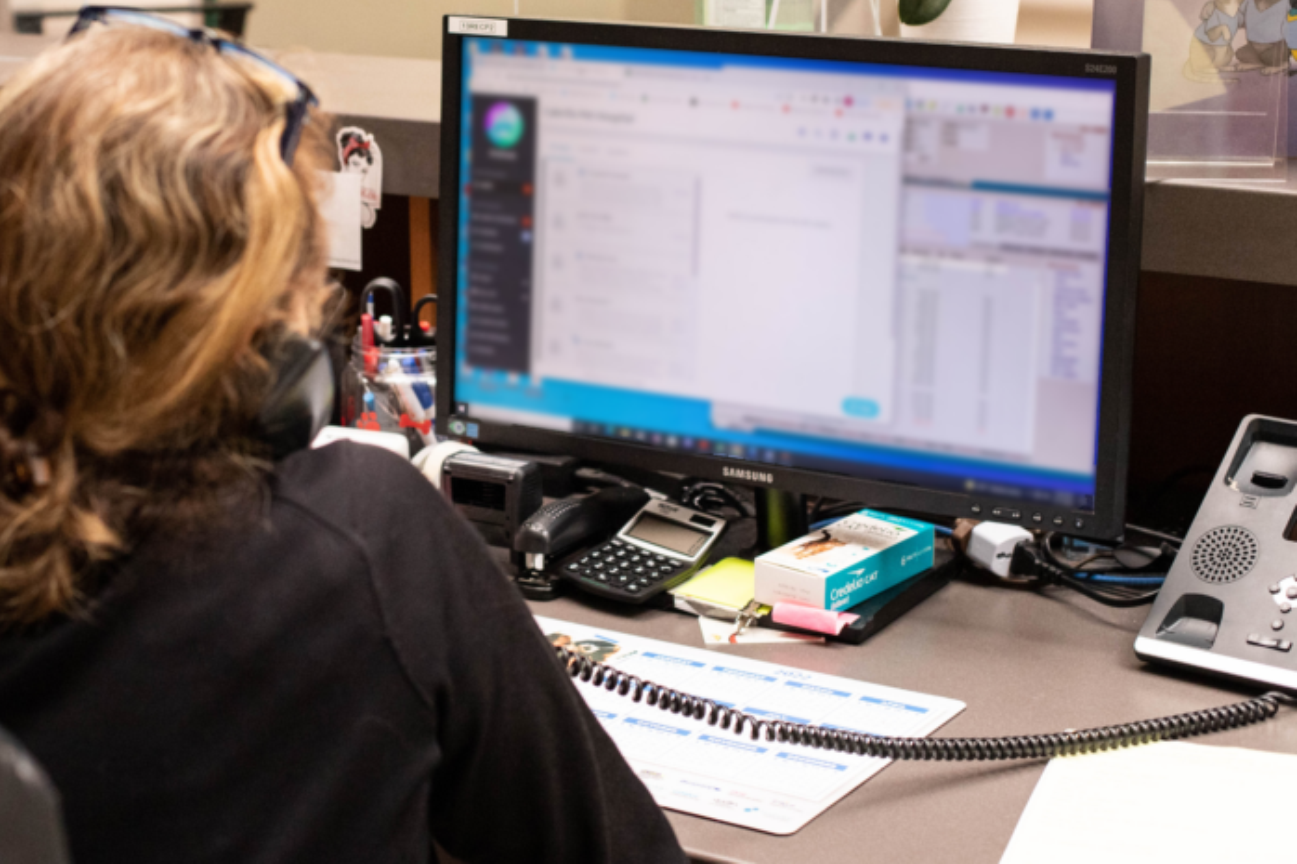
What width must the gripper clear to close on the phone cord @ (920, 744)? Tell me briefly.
My estimate is 1 centimeter.
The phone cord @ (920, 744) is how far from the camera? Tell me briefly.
That's 171 centimeters.
